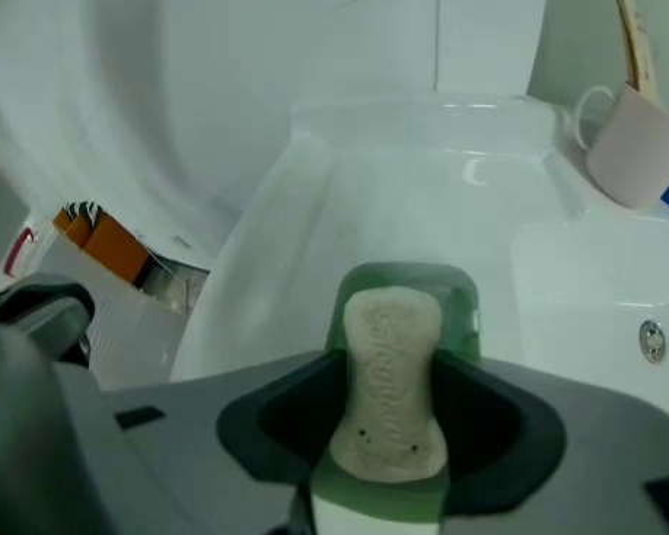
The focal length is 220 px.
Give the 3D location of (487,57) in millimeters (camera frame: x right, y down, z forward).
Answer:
(128, -189, 113)

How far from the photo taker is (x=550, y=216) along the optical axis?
0.386 feet

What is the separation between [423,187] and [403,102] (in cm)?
9.8

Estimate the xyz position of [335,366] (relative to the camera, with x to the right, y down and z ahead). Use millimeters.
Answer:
(0, 44, 96)

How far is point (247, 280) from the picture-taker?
0.495ft

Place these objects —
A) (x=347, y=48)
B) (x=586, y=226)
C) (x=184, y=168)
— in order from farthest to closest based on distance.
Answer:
1. (x=184, y=168)
2. (x=347, y=48)
3. (x=586, y=226)

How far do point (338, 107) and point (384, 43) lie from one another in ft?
0.26

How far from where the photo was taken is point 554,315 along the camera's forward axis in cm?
9.4

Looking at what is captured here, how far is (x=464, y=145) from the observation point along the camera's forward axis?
0.16 m

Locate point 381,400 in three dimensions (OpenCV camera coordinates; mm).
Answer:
(20, 64, 97)

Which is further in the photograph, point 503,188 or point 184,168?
point 184,168

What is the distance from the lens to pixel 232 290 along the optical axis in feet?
0.49

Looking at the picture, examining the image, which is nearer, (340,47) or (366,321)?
(366,321)

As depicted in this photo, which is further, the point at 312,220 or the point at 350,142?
the point at 350,142

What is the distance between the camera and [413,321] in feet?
0.32

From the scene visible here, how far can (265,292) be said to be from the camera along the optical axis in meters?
0.14

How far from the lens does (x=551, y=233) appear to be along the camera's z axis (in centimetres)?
11.3

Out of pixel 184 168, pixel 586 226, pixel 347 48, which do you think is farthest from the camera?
pixel 184 168

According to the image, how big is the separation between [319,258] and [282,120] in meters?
0.23

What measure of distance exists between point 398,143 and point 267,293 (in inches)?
6.90

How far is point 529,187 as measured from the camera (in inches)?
5.20

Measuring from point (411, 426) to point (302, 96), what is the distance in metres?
0.32

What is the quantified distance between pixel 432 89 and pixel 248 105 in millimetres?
239
